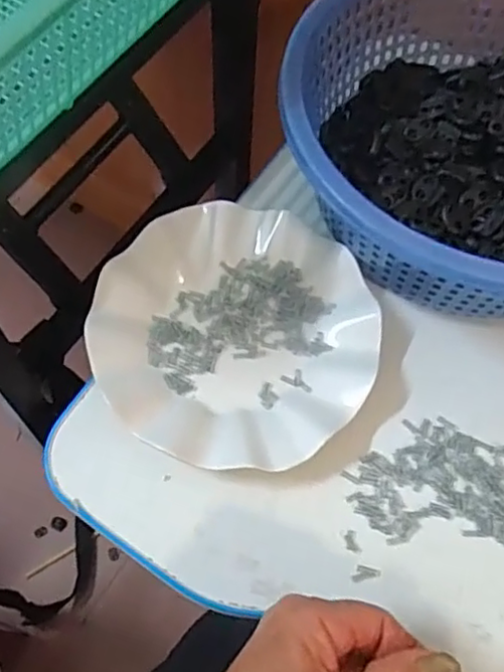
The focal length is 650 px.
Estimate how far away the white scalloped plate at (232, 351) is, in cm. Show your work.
Edges: (84, 334), (382, 334)
True size ≈ 19.2 cm
Apparent size = 382 - 84 = 298 px
Distance from the camera = focal length × true size / apparent size = 650 × 19.2 / 298 = 41.9 cm
